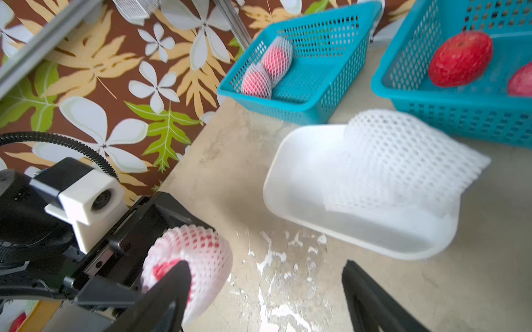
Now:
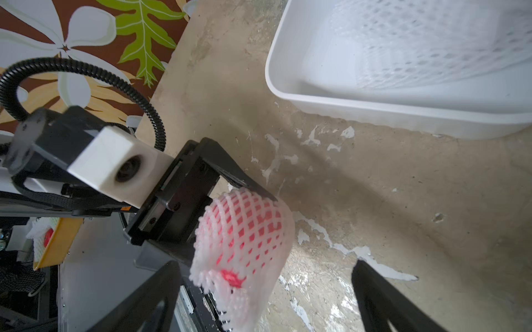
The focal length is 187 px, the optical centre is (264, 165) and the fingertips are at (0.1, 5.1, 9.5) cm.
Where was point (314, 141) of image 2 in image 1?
[298, 242]
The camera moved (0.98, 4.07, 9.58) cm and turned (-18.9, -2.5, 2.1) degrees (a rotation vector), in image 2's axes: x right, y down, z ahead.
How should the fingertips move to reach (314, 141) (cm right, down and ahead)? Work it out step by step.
Same point in image 1: (298, 242)
Lens distortion: small, but non-square pixels can throw off triangulation
Depth: about 24.2 cm
Right of the camera: about 6.5 cm
Down from the camera: about -2.9 cm
From the fingertips = (right, down, depth) - fingertips = (6.5, -2.9, 24.2) - (0.1, 5.1, 9.5) = (6.4, -8.0, 14.7) cm
Between the fingers? no
